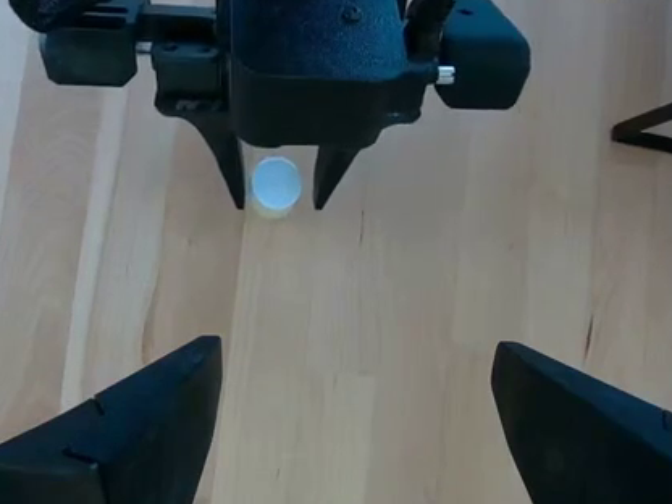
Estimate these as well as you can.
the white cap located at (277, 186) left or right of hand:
Left.
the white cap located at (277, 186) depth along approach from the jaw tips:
173 mm.
